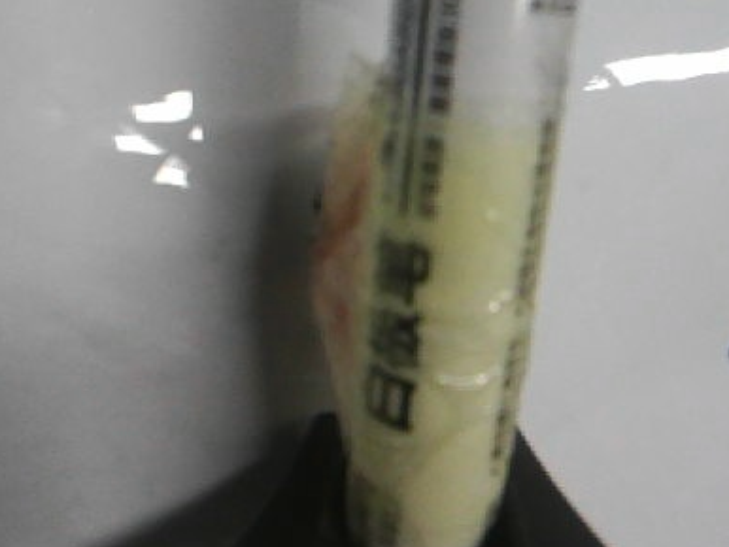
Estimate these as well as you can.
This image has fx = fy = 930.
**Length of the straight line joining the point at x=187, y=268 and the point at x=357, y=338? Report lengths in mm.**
From the point at x=187, y=268 to the point at x=357, y=338 it is 22 mm.

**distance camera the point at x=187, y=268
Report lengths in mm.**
The point at x=187, y=268 is at a depth of 99 mm.

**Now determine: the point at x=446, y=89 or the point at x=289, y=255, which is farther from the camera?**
Depth comparison of the point at x=446, y=89 and the point at x=289, y=255: the farther is the point at x=289, y=255.

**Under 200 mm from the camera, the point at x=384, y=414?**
Yes.

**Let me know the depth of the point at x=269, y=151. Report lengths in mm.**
From the lens, the point at x=269, y=151 is about 99 mm away.

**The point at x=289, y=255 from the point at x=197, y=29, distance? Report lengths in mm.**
From the point at x=289, y=255 to the point at x=197, y=29 it is 26 mm.

